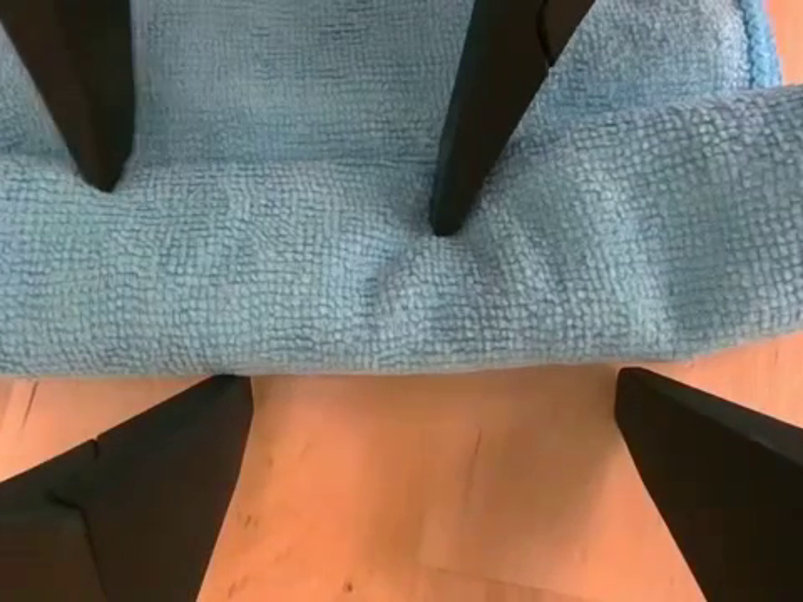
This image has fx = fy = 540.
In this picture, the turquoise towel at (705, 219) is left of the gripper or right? right
